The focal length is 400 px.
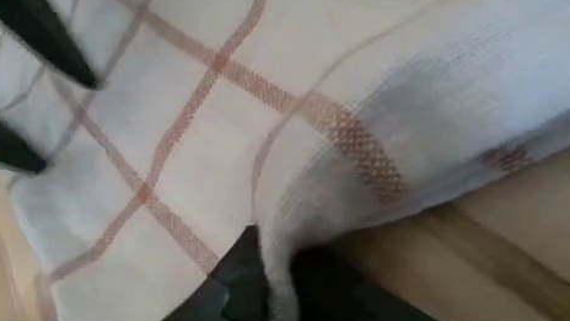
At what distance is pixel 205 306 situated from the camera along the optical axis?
0.196 ft

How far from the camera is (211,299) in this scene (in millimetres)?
62

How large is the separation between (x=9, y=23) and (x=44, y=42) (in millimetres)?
12

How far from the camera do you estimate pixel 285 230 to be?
0.086 metres

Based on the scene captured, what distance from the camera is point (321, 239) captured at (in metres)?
0.089

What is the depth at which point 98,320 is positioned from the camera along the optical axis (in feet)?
0.438

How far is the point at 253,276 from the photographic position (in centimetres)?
7.1

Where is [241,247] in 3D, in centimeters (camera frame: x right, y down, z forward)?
(-0.9, 1.9, 8.4)

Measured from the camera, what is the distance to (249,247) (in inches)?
3.34

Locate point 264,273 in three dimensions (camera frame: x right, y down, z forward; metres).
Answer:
(-0.004, 0.021, 0.075)

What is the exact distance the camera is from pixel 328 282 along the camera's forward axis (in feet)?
0.241

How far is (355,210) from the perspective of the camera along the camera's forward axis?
0.090 meters

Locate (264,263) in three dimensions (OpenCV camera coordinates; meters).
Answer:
(-0.004, 0.020, 0.078)
